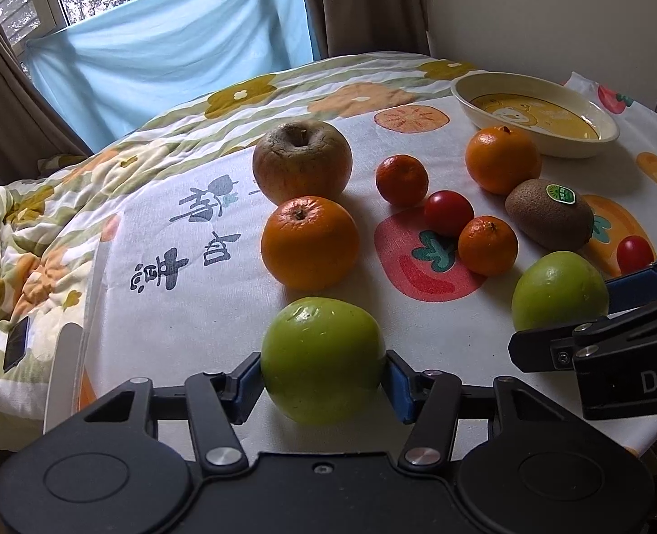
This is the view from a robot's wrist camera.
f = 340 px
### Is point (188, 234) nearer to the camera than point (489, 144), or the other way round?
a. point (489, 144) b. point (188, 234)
a

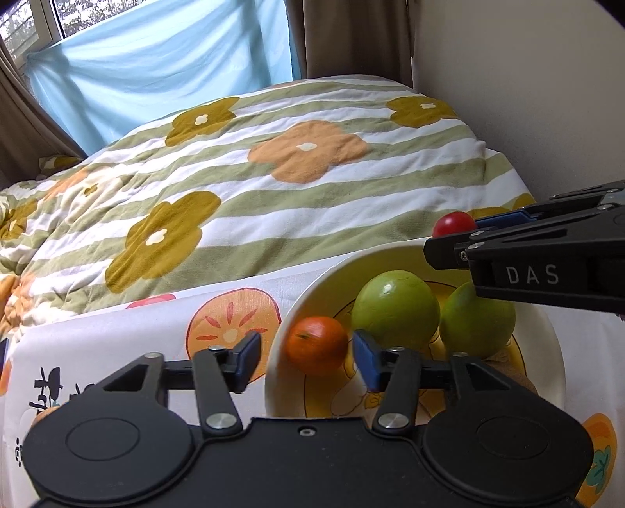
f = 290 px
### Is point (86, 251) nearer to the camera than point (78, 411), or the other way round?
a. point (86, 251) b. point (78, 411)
b

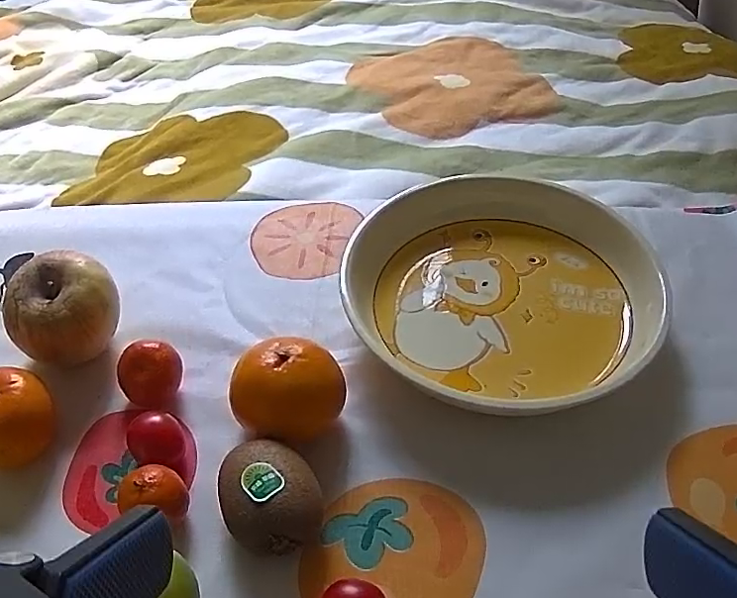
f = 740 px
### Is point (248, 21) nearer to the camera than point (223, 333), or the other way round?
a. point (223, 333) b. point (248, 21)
a

